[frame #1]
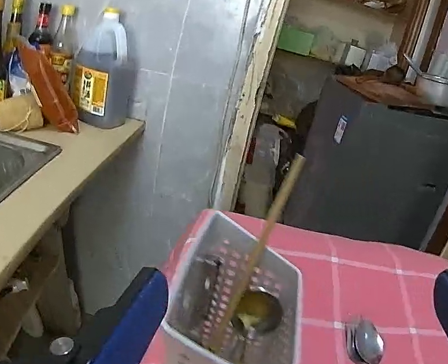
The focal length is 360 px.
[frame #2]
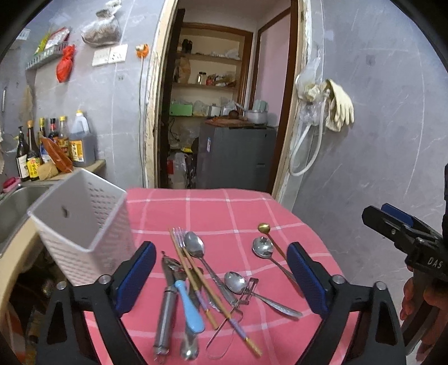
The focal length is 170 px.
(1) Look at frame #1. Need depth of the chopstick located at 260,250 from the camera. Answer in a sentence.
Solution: From where the picture was taken, the chopstick located at 260,250 is about 256 mm away.
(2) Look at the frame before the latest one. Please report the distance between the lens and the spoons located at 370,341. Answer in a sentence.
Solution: The spoons located at 370,341 lie at roughly 346 mm from the camera.
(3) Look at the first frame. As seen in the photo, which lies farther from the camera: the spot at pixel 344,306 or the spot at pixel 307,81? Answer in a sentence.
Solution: Of the spot at pixel 344,306 and the spot at pixel 307,81, the more remote from the camera is the spot at pixel 307,81.
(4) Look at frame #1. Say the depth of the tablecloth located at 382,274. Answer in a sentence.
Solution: In camera coordinates, the tablecloth located at 382,274 has a depth of 453 mm.
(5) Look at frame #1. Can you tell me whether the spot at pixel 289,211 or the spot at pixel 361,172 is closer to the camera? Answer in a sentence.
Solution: Between the spot at pixel 289,211 and the spot at pixel 361,172, the one that comes first in depth is the spot at pixel 361,172.
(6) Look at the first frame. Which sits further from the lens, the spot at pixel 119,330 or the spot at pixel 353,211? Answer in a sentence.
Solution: Comparing the spot at pixel 353,211 with the spot at pixel 119,330, the object at greater depth is the spot at pixel 353,211.
